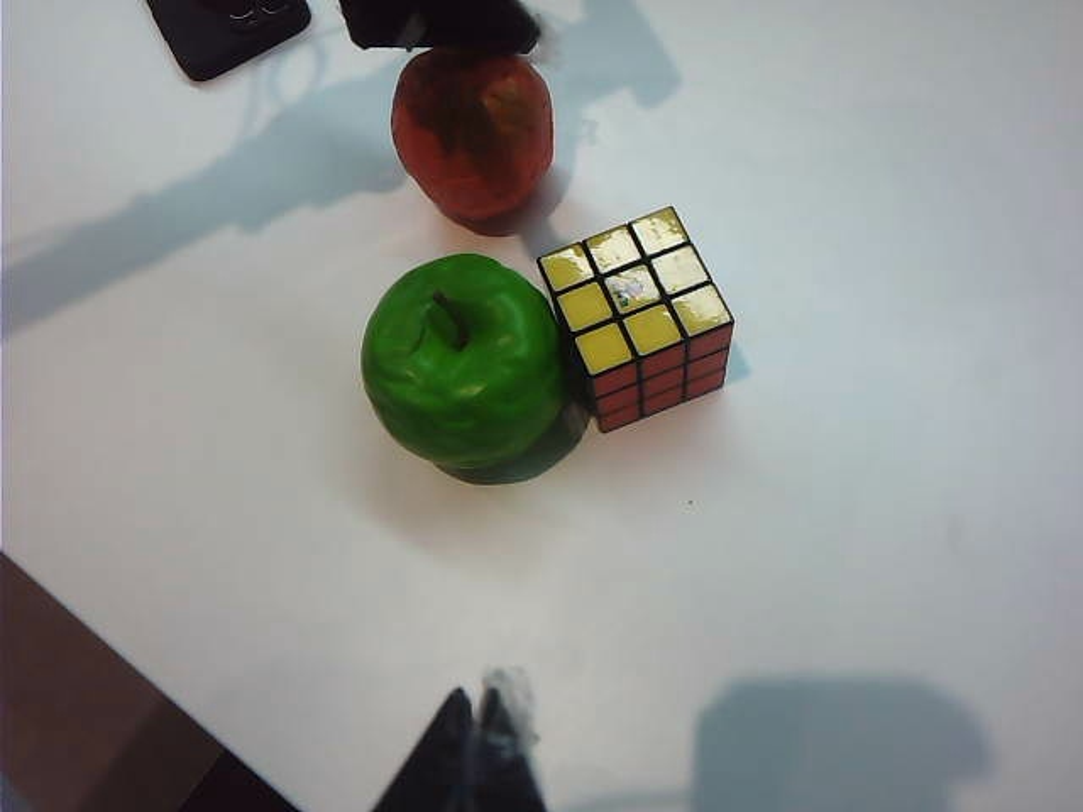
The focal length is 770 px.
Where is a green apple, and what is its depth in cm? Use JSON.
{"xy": [461, 359], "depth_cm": 27.6}
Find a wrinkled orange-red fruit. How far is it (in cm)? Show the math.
Pixel: (471, 134)
Endpoints: (392, 135), (554, 150)
Apparent size = √((554 - 392)² + (150 - 135)²) = 163 px
True size ≈ 7.1 cm
Distance = focal length × true size / apparent size = 770 × 7.1 / 163 = 33.5 cm
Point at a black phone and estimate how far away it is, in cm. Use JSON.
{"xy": [225, 26], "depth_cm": 43.6}
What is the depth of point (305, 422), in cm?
34.7
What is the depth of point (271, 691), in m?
0.303
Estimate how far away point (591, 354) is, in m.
0.279
